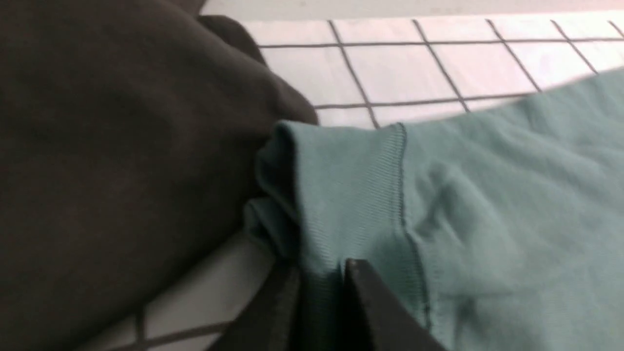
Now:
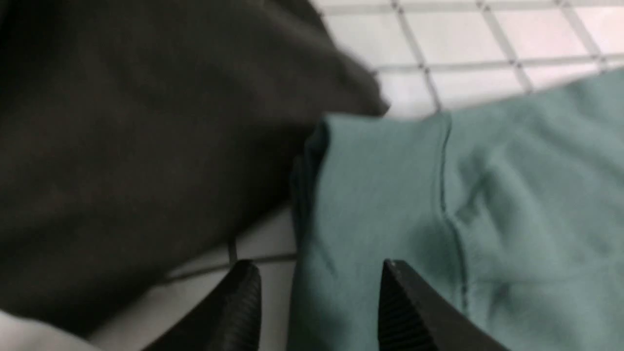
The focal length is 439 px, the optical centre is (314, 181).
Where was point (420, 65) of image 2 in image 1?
[364, 105]
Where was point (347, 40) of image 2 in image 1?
[286, 77]
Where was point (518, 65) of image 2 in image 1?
[464, 100]
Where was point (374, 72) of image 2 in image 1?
[315, 107]
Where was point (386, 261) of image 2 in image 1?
on the gripper
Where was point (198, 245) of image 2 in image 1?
[96, 317]
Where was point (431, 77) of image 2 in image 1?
[375, 115]
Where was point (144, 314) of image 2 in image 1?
out of view
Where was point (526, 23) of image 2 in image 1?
[468, 60]
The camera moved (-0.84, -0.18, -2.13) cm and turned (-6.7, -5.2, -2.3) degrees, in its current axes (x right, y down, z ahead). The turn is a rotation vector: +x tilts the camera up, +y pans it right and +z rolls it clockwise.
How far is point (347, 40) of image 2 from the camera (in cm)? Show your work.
Match in image 1: (286, 77)
Lens distortion: small
With the camera's turn undone = (286, 77) rotated by (6.7, 5.2, 2.3) degrees = (331, 21)
Disparity in y = 21 - 40 = -19 px
Pixels from centre = 21 - 181 = -160 px
Depth = (focal length * move down - pixels from centre * move ahead) / disparity = (439 * (-0.18) - (-160) * (-2.13)) / (-19) = (-79.02 - 340.8) / (-19) = -419.82 / (-19) = 22.1 cm
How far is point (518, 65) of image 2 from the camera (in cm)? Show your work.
Match in image 1: (464, 100)
Lens distortion: small
With the camera's turn undone = (464, 100) rotated by (6.7, 5.2, 2.3) degrees = (520, 49)
Disparity in y = 49 - 65 = -16 px
Pixels from centre = 49 - 181 = -132 px
Depth = (focal length * move down - pixels from centre * move ahead) / disparity = (439 * (-0.18) - (-132) * (-2.13)) / (-16) = (-79.02 - 281.16) / (-16) = -360.18 / (-16) = 22.5 cm
